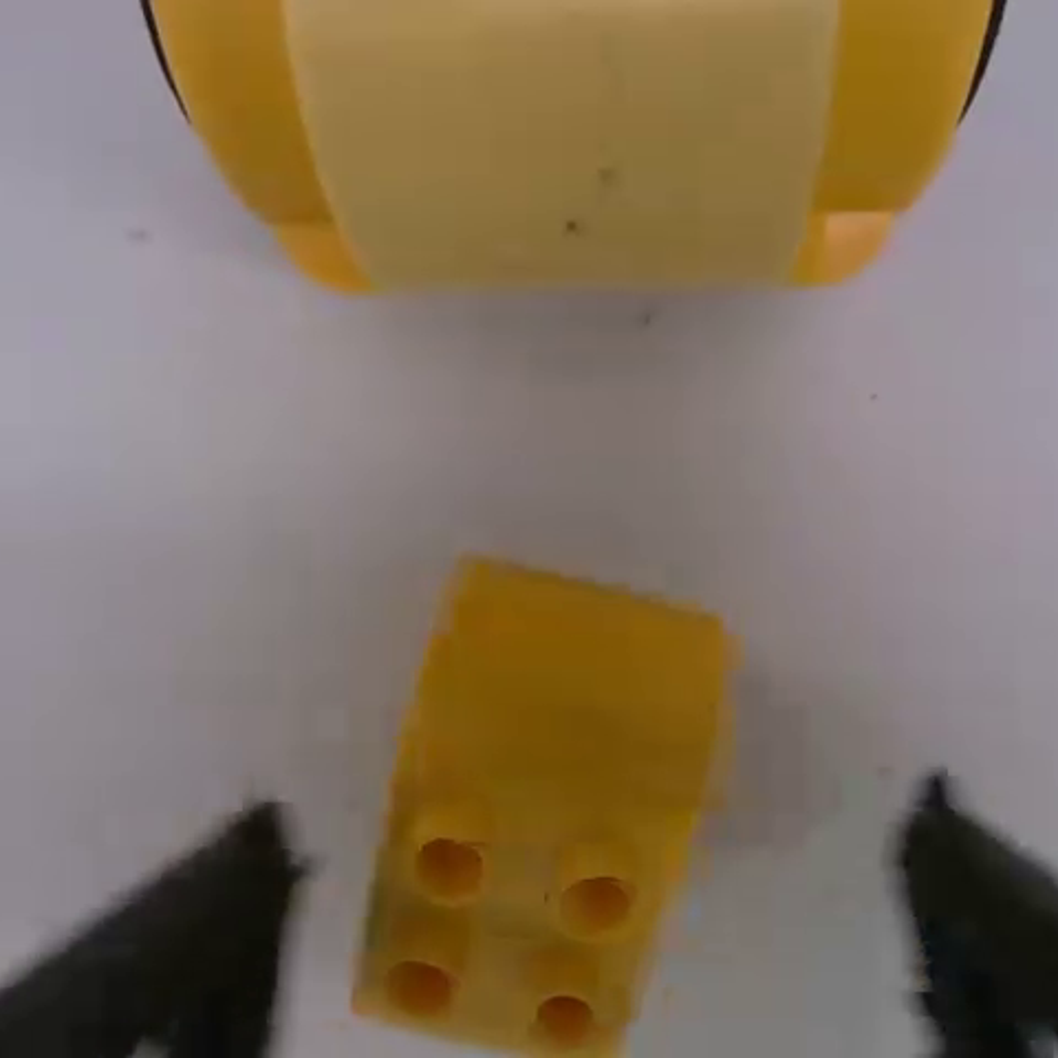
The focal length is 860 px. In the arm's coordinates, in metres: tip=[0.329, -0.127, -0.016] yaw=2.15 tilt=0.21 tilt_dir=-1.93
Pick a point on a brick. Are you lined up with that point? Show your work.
Brick: pixel (560, 750)
Going straight down, the gripper lands at: (583, 849)
Offset right in the picture ≈ -0.002 m
Offset up in the picture ≈ 0.014 m
Picture right, in the arm's axes = (cos(yaw), sin(yaw)) = (cos(2.15), sin(2.15)) = (-0.547, 0.837)
Picture up, in the arm's axes = (-sin(yaw), cos(yaw)) = (-0.837, -0.547)
Move = offset right × picture right + offset up × picture up = -0.002 × (-0.547, 0.837) + 0.014 × (-0.837, -0.547) = (-0.011, -0.009) m
Goal = tip + move = (0.329, -0.127) + (-0.011, -0.009) = (0.318, -0.136) m
Distance to move = √((-0.011)² + (-0.009)²) = 0.014 m
Lined up (within 0.02 m)? 0.014 < 0.02, so yes
